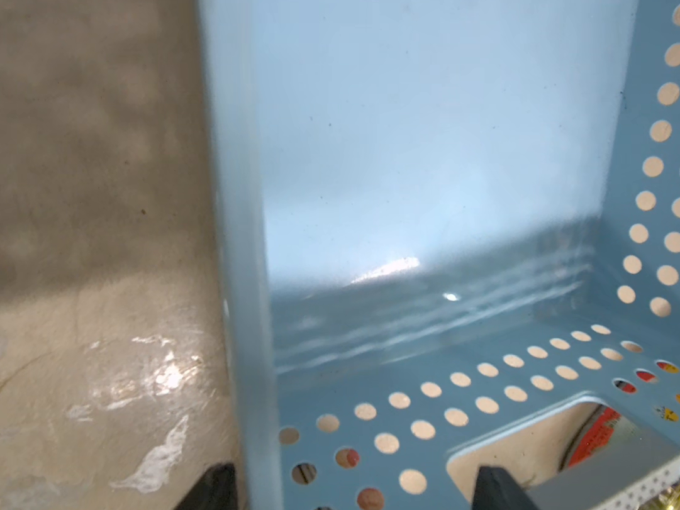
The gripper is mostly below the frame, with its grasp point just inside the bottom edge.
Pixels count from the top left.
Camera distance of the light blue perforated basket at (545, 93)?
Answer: 17.9 centimeters.
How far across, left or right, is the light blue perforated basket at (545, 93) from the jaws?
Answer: Right by 7.6 centimeters.
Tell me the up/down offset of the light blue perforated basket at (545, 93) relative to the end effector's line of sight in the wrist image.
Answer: Up by 6.3 centimeters.
